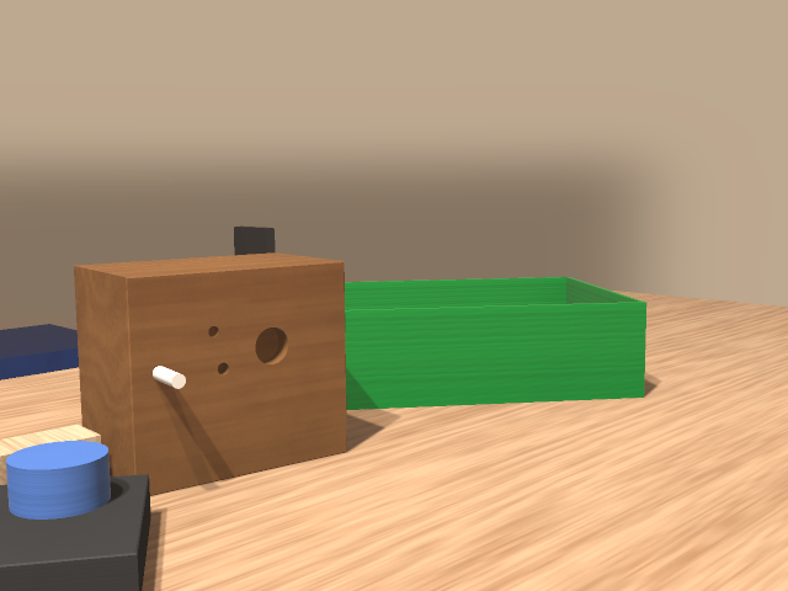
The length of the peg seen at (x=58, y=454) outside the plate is 1.7 cm.
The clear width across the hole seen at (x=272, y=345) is 1.7 cm.
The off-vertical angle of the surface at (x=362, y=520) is 90 deg.
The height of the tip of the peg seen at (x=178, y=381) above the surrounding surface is 1.9 cm.
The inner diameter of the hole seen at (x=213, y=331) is 0.5 cm.
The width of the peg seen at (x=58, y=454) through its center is 3.4 cm.
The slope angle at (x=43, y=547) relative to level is 0 deg.
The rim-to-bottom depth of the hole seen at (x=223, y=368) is 0.6 cm.
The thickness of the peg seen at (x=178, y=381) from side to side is 0.6 cm.
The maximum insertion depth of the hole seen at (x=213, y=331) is 0.3 cm.
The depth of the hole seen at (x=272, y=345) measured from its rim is 0.9 cm.
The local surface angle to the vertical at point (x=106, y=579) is 0 deg.
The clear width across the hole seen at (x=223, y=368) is 0.5 cm.
